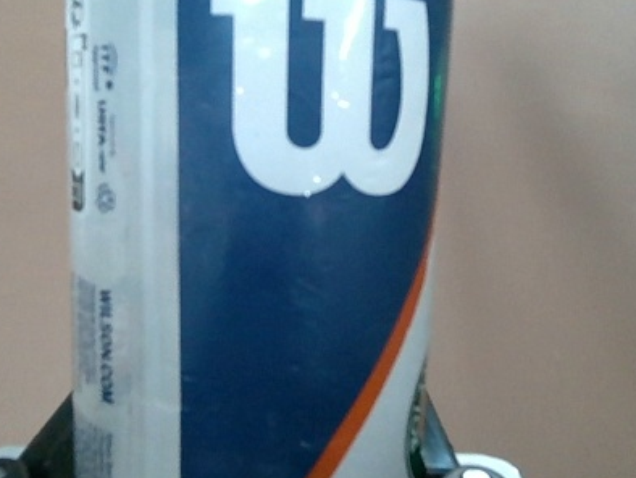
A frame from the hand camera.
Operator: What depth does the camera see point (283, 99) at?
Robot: I'd estimate 3.5 in.
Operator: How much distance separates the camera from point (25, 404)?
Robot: 12.6 in.
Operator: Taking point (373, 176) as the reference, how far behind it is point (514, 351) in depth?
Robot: Approximately 11.6 in.
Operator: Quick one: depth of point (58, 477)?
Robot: Looks like 4.9 in.
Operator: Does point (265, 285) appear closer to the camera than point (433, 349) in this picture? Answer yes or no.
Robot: Yes.
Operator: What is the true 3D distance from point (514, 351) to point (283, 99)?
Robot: 13.3 in or so.
